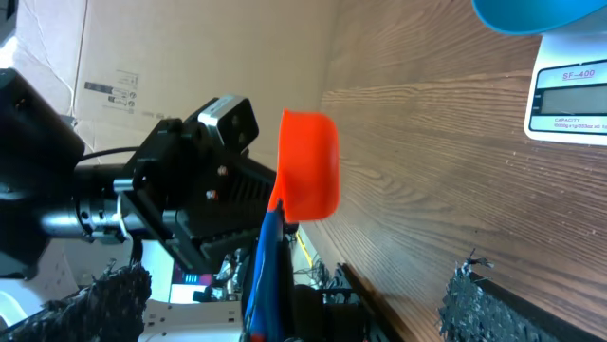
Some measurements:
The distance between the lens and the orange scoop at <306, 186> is 14.9 centimeters.
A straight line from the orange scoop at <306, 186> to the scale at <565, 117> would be 24.7 centimeters long.
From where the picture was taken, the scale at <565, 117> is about 25.4 centimeters away.
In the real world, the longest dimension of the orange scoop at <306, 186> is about 5.7 centimeters.
